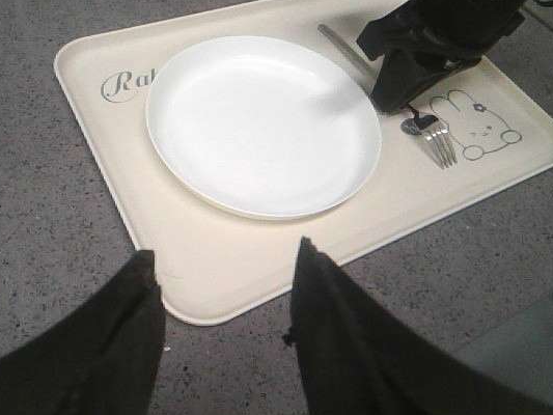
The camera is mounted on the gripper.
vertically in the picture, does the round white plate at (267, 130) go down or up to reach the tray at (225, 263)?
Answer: down
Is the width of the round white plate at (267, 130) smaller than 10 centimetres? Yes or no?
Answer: no
